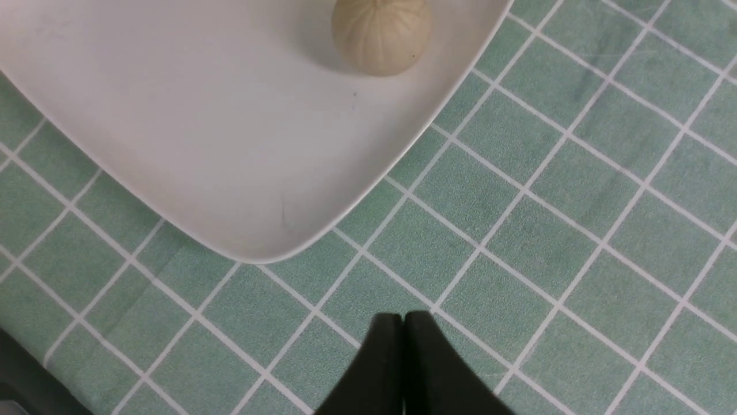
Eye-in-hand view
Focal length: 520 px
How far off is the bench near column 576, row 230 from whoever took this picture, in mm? 280 mm.
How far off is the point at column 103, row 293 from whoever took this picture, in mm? 286 mm.
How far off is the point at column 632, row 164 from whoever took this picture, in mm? 286 mm.
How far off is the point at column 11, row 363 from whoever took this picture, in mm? 284 mm.
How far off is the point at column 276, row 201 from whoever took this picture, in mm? 283 mm.
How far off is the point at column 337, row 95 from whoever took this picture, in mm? 294 mm.
